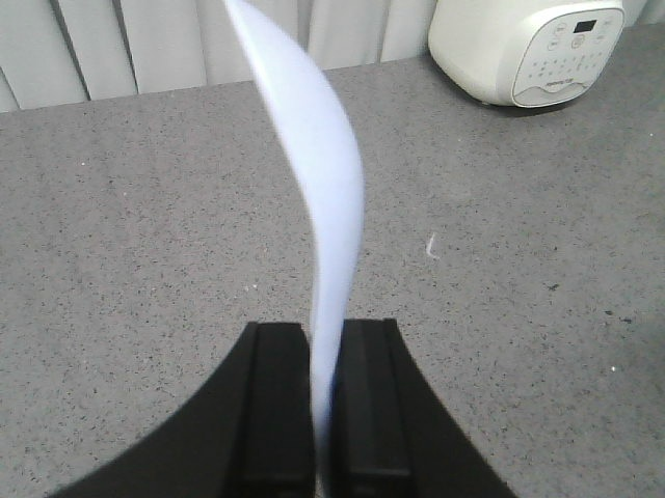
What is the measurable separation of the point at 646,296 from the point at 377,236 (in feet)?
0.908

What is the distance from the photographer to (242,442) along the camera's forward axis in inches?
2.98

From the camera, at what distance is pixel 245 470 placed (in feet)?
0.240

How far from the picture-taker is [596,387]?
45.4cm

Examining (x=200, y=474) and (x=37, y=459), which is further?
(x=37, y=459)

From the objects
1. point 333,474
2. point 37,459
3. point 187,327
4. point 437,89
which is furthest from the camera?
point 437,89

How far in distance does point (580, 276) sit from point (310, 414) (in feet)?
1.719

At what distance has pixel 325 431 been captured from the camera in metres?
0.091

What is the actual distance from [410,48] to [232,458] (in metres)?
0.793

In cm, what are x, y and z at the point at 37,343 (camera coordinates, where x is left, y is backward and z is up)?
(24.2, -44.3, -9.7)

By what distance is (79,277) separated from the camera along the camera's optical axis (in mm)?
490

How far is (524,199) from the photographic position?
60.7 centimetres

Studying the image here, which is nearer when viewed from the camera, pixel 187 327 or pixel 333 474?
pixel 333 474

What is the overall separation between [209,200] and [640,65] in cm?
73.3

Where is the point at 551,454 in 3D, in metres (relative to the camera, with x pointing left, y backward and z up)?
(-0.184, -0.413, -0.179)

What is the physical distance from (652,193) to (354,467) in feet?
2.253

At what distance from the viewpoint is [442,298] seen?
0.505 meters

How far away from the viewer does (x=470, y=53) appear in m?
0.672

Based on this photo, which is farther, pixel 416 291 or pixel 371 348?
pixel 416 291

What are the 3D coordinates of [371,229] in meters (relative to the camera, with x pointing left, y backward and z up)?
(-0.055, -0.556, 0.001)

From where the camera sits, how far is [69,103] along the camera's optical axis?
66.3cm

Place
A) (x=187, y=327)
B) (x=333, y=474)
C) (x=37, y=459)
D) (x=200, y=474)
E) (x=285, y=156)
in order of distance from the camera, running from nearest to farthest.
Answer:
(x=200, y=474)
(x=333, y=474)
(x=37, y=459)
(x=187, y=327)
(x=285, y=156)

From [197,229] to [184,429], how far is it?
0.479m
